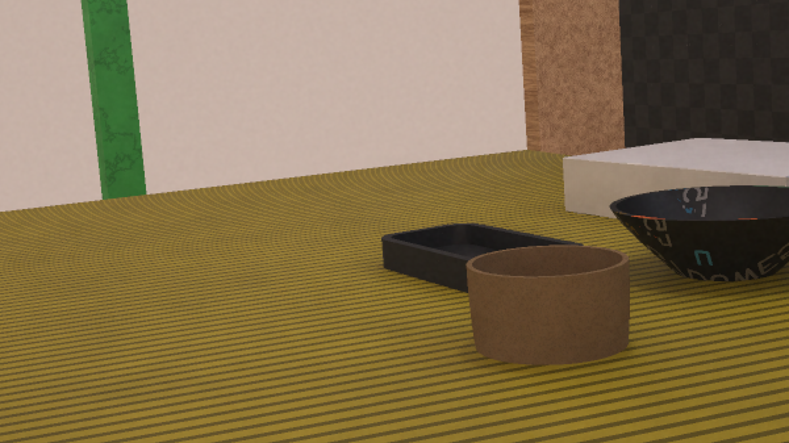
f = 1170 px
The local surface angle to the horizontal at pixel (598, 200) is 90°.
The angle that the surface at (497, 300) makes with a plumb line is 1°.
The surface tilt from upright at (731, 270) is 45°.
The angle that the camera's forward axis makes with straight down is 81°.
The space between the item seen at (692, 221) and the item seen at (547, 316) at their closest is 3.1 inches.
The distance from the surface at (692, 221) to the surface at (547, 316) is 6.0 inches.
